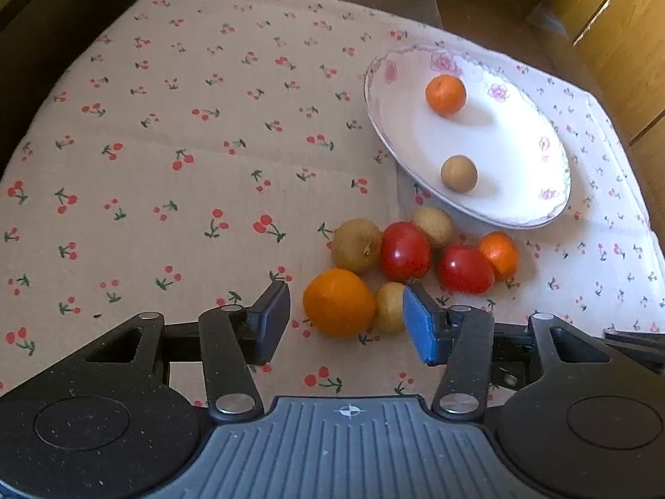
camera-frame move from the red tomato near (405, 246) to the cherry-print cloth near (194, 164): 12 cm left, 5 cm up and 1 cm forward
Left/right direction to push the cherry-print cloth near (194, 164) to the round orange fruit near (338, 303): right.
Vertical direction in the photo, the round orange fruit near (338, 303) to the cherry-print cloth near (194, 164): up.
